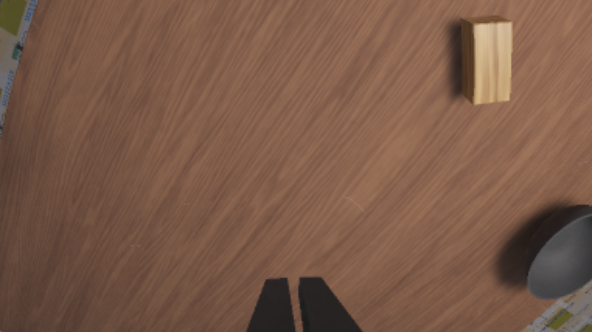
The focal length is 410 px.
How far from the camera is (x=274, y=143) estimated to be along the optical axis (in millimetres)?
359

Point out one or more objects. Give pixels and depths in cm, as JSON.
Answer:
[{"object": "bowl", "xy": [569, 250], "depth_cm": 42.2}, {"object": "block", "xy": [485, 59], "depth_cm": 29.3}]

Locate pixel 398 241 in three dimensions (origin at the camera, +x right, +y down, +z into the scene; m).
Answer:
(0.107, 0.078, 0.416)

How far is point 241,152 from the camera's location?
36.4 cm

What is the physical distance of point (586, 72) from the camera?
32.3 cm

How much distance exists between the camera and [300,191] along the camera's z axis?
38.5cm

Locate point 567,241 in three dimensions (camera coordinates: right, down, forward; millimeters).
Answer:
(329, 94, 420)

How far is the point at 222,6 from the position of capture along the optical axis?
29.9cm

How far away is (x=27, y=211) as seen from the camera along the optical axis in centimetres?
40.5

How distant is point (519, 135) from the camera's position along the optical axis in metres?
0.356

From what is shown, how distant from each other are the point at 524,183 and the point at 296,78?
0.849 ft

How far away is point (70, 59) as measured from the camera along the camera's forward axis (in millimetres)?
317
